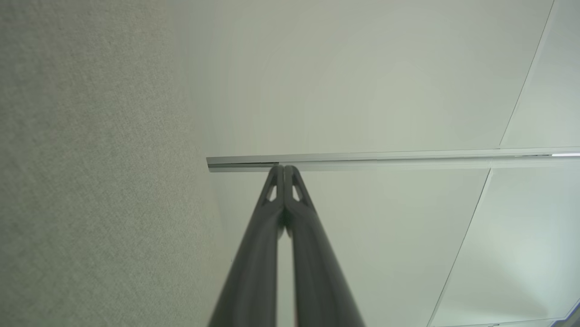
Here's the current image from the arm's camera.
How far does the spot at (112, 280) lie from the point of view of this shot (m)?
About 0.182 metres.
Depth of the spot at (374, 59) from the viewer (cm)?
About 60.3 centimetres.
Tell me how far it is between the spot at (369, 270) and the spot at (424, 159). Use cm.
About 51.4 centimetres.
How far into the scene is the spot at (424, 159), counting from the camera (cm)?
About 71.8 centimetres.
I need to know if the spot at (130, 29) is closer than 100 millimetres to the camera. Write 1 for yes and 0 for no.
0
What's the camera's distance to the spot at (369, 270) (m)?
About 0.916 metres.
